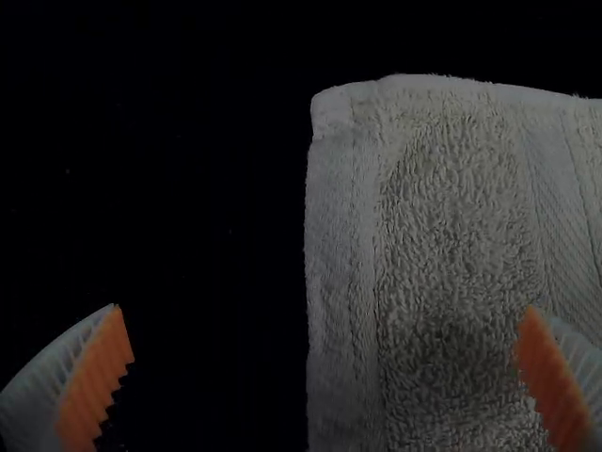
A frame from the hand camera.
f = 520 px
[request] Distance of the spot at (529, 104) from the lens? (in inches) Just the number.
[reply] 5.8
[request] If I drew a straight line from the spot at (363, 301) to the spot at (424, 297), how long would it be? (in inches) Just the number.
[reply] 0.6
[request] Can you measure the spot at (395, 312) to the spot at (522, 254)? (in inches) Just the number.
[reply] 1.5
